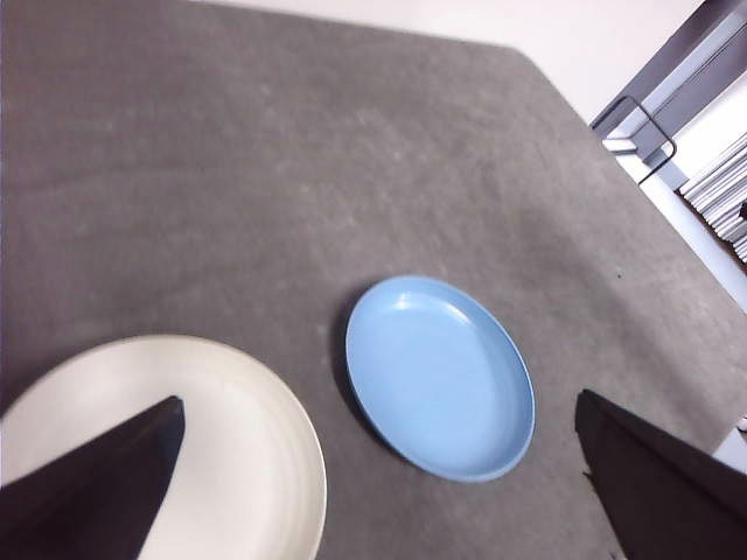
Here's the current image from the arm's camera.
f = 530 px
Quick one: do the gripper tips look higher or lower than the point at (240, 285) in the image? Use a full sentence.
In the image, the gripper tips appear lower than the point at (240, 285).

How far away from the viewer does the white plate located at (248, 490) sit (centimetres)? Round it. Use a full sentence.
The range from the camera to the white plate located at (248, 490) is 37 cm.

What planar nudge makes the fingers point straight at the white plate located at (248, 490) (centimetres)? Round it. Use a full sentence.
The lateral and vertical move bringing the gripper in line with the white plate located at (248, 490) is 9 cm left and 19 cm down.

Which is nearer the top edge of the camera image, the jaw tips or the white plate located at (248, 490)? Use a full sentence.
The jaw tips are nearer the top of the camera image than the white plate located at (248, 490).

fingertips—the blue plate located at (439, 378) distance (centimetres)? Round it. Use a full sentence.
The blue plate located at (439, 378) lies roughly 38 cm from the fingertips.

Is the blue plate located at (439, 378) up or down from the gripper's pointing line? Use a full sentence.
In the gripper frame, pointing straight at the blue plate located at (439, 378) requires the gripper to move down.

